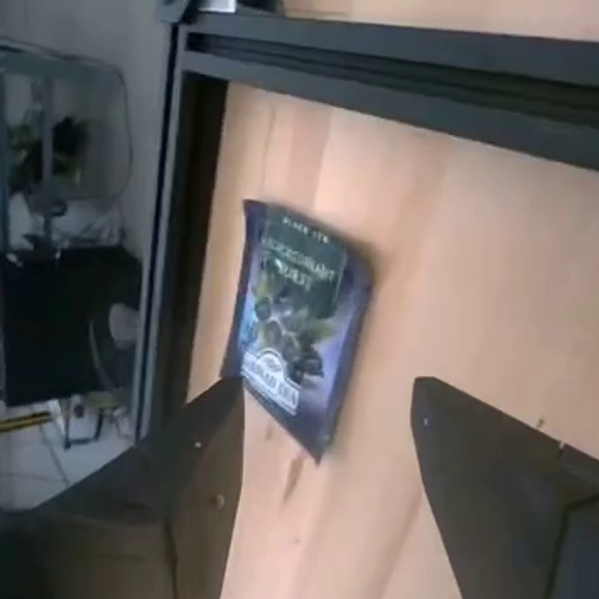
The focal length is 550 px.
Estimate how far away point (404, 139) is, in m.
0.147
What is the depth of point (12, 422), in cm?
324.1
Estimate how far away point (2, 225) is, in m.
2.155
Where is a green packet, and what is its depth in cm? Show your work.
Pixel: (307, 279)
Edges: (284, 426), (311, 222)
Size in the image = √((311 - 284)² + (426 - 222)²) = 206 px
True size ≈ 7.4 cm
Depth = focal length × true size / size in the image = 550 × 7.4 / 206 = 19.8 cm
